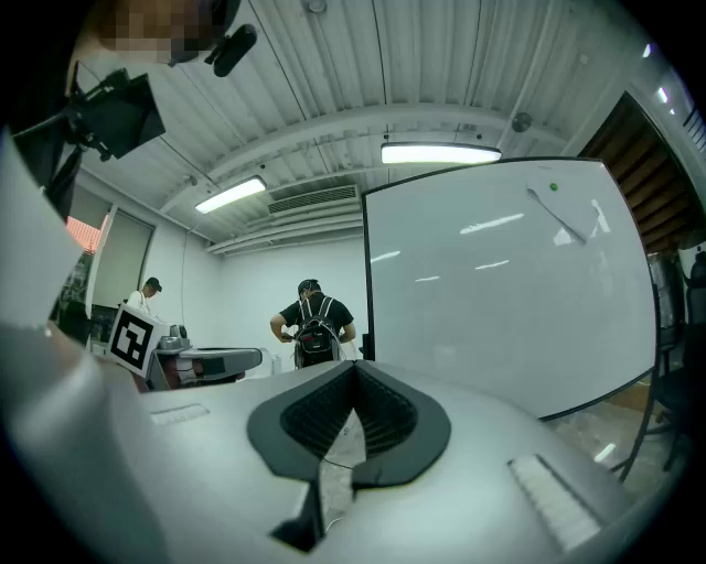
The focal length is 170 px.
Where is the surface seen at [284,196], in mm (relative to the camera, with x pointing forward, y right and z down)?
(2090, -995, -1167)

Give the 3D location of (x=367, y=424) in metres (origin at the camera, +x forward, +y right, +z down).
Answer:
(0.084, 0.008, 0.090)

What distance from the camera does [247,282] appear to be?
3009 mm

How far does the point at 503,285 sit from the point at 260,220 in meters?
3.09

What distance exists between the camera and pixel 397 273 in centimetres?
53.7

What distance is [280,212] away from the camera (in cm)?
213.4

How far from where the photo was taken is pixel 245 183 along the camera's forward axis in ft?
4.84

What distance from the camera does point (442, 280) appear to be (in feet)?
1.54

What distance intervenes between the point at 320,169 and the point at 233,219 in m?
1.87

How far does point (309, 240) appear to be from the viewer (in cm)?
283.0

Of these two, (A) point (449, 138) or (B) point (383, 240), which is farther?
(A) point (449, 138)

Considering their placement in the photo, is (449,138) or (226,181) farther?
(226,181)

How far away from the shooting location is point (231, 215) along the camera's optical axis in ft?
7.63

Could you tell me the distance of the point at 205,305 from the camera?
9.074ft

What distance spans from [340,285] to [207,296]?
2882 mm

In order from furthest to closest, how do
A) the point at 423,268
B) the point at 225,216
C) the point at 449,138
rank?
the point at 225,216 → the point at 449,138 → the point at 423,268

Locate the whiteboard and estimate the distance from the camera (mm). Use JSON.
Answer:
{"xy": [506, 288], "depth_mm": 374}

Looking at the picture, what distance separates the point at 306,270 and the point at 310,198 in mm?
1260
